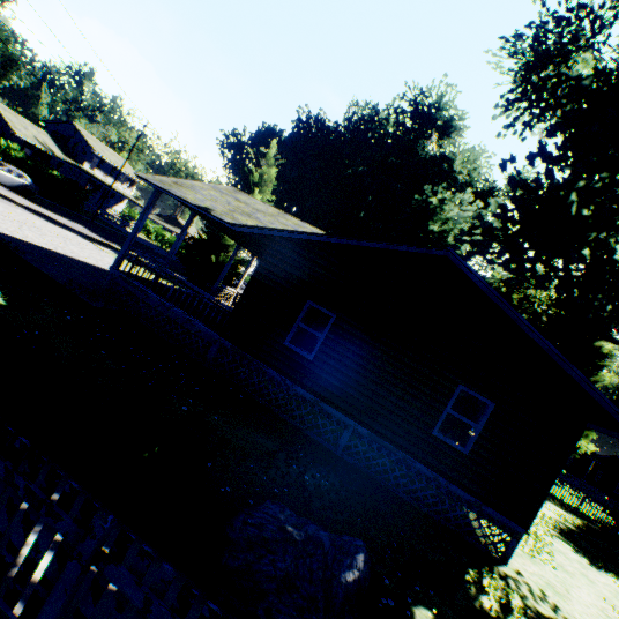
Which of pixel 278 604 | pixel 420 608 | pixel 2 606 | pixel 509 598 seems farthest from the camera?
pixel 509 598

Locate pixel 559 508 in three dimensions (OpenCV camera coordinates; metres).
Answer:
(16.22, 12.86, 24.67)

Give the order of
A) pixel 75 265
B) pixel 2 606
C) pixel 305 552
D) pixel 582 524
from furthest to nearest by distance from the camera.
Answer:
pixel 582 524, pixel 75 265, pixel 305 552, pixel 2 606

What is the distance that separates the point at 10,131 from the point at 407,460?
5569cm

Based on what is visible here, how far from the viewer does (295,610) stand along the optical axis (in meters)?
4.83

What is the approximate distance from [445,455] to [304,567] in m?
6.24

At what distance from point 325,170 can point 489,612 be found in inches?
1842

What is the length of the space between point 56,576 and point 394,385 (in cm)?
922

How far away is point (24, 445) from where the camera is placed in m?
2.89

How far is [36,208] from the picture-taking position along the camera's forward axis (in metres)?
25.6

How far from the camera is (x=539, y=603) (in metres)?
8.86

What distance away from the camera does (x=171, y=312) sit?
41.7 ft

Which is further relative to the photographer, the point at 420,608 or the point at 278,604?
the point at 420,608

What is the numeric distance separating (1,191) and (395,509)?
1207 inches

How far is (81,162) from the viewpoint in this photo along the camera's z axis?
52214 mm

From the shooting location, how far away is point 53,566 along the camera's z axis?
2718 millimetres

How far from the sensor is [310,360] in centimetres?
1144

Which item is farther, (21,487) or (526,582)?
(526,582)

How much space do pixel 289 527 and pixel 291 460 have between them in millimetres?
3006

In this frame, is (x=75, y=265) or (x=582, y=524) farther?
(x=582, y=524)

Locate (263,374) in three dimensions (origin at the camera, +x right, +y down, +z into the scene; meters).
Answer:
(-1.46, 2.04, 11.79)

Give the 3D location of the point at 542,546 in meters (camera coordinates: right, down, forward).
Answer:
(8.24, 8.37, 13.49)

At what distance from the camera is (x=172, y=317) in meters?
12.7
